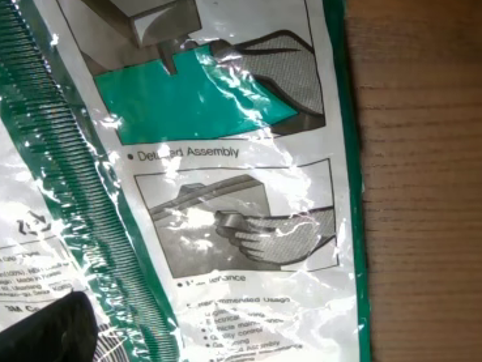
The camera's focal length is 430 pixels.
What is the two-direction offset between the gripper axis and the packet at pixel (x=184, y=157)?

2.8 centimeters left, 3.0 centimeters up.

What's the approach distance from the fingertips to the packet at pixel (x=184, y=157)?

2.5 centimeters.

